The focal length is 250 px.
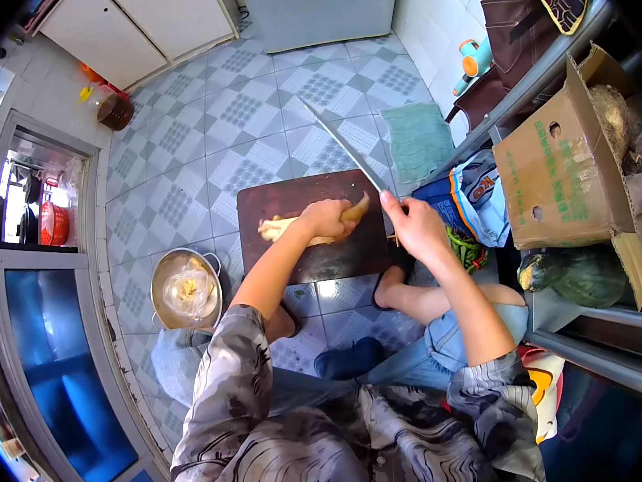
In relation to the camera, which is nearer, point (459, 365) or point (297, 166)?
point (459, 365)

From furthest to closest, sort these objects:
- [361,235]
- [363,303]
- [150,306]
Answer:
[150,306]
[363,303]
[361,235]

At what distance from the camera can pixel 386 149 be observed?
748mm

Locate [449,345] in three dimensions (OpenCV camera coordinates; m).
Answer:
(0.206, 0.166, 0.332)

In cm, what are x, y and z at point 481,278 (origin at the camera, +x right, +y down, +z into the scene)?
(51.2, 11.7, 66.2)

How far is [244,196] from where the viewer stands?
0.60 meters

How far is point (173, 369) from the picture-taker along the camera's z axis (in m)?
0.30

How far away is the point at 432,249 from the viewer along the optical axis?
28.9 centimetres

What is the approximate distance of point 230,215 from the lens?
774mm

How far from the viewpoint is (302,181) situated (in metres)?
0.60

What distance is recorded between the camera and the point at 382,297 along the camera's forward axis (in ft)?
2.17

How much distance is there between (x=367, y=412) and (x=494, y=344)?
0.663 ft

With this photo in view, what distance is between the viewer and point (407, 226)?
31.0 cm

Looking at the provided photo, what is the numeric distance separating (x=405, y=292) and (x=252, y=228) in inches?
16.01

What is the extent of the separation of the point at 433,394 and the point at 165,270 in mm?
831

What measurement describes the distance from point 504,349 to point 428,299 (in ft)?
0.74

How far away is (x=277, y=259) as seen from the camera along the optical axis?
0.37 meters

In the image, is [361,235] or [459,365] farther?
[361,235]

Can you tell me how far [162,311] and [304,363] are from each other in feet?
1.74

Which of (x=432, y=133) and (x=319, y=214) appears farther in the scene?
(x=432, y=133)

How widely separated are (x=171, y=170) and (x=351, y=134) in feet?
2.26

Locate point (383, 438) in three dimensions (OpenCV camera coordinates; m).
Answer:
(0.083, 0.263, 0.243)

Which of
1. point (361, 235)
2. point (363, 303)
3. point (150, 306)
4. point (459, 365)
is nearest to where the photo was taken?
point (459, 365)
